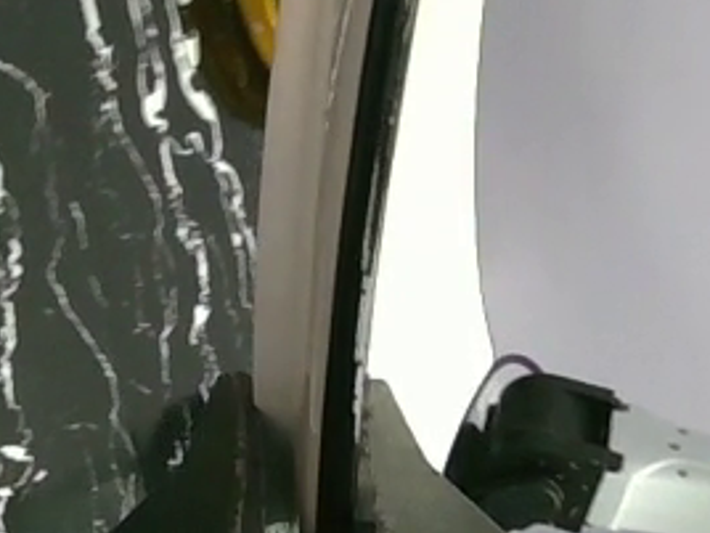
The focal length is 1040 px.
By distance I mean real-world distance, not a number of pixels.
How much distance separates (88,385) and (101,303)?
0.035 metres

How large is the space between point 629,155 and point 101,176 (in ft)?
1.835

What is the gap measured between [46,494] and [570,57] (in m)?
0.620

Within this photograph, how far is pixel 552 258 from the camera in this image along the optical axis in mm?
921

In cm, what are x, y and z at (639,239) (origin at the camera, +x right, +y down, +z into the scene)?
(24.4, -2.3, 89.2)

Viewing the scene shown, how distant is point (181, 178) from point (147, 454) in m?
0.131

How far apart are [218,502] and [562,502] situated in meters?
0.532

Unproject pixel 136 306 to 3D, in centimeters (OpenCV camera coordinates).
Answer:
(-9.4, 1.7, 44.3)

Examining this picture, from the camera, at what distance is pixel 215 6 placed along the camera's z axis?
536 mm

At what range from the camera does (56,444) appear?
0.385 meters

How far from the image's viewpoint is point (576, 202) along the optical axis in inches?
35.34

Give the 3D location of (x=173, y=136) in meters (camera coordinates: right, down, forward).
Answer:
(-0.085, -0.061, 0.484)

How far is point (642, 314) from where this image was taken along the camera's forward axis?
912 mm

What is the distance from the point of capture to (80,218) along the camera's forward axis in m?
0.412

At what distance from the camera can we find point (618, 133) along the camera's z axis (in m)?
0.868

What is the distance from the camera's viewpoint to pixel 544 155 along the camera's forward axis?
0.893 m

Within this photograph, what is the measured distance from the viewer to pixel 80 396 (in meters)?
0.402
